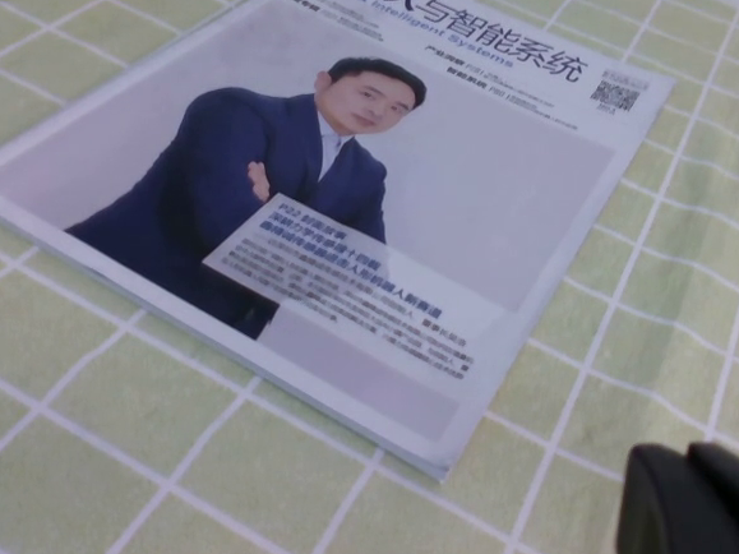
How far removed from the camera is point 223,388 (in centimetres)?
25.3

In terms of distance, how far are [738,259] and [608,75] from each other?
0.140m

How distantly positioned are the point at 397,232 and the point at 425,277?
0.084 ft

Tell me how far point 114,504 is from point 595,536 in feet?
0.478

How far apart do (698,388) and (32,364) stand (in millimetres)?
235

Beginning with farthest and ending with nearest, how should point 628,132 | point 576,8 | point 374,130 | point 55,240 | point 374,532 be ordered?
point 576,8 → point 628,132 → point 374,130 → point 55,240 → point 374,532

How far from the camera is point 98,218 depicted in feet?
0.960

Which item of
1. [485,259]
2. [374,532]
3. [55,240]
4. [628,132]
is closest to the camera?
[374,532]

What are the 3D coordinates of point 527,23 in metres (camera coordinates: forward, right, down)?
(0.455, 0.092, -0.148)

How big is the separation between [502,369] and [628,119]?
0.633 ft

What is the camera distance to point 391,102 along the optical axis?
1.236 ft

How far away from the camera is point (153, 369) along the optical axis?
0.253 metres

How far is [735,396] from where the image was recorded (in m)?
0.289

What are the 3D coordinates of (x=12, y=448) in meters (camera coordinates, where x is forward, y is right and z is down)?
(0.226, -0.105, 0.051)

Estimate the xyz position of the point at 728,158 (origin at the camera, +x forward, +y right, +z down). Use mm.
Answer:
(397, 183, -60)

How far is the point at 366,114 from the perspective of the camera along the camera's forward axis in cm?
36.7

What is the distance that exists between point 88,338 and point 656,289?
22.3cm

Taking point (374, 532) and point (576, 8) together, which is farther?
point (576, 8)

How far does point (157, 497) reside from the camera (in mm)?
224

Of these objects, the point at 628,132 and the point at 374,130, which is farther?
the point at 628,132

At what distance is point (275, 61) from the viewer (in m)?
0.383

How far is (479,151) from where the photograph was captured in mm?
363
